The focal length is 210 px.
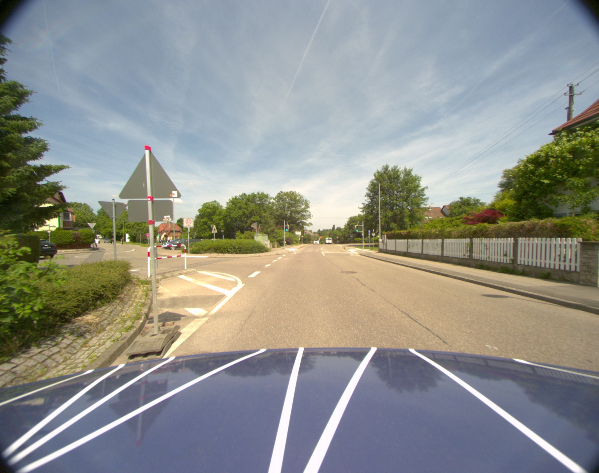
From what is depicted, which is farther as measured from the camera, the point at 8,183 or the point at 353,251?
the point at 353,251

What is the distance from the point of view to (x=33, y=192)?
772 cm

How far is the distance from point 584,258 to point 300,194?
5776 cm

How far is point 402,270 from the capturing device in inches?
481

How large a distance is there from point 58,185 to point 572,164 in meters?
23.4

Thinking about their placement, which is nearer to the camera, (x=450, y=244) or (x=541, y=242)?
(x=541, y=242)

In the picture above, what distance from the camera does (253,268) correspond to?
12634mm

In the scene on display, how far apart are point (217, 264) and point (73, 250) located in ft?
72.7

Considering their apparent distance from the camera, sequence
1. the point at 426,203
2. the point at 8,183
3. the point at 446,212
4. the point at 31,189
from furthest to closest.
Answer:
1. the point at 446,212
2. the point at 426,203
3. the point at 31,189
4. the point at 8,183

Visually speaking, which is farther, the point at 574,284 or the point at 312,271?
the point at 312,271

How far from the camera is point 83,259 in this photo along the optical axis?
1742cm

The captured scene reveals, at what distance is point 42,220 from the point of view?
8140mm

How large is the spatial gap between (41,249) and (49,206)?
2659 millimetres

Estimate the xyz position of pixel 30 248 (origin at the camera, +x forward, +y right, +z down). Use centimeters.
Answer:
(807, -1000, 45)

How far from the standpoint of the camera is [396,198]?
118 feet

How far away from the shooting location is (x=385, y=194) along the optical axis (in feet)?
123

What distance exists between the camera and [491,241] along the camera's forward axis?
9.66 metres

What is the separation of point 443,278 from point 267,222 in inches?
1306

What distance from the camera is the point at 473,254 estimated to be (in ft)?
33.8

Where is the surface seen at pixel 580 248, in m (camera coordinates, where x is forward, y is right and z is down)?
(6.18, 8.20, 0.36)

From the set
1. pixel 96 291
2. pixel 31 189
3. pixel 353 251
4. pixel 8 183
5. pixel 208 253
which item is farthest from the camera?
pixel 353 251

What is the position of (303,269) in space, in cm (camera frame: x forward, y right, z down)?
(1175, 21, 182)

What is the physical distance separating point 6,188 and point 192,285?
20.5 ft
